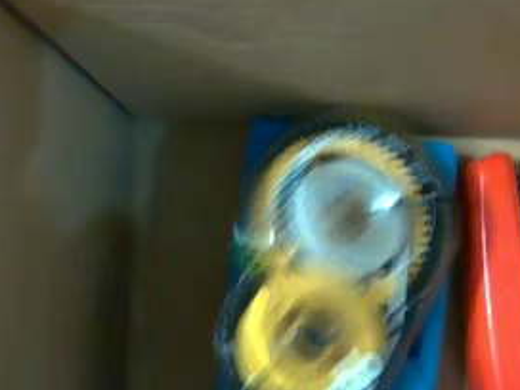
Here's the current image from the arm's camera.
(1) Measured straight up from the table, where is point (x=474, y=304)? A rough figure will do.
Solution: 0 cm
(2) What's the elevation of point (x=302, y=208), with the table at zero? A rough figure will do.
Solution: 3 cm
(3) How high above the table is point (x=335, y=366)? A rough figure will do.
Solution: 3 cm
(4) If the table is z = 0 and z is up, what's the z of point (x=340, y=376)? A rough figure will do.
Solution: 3 cm
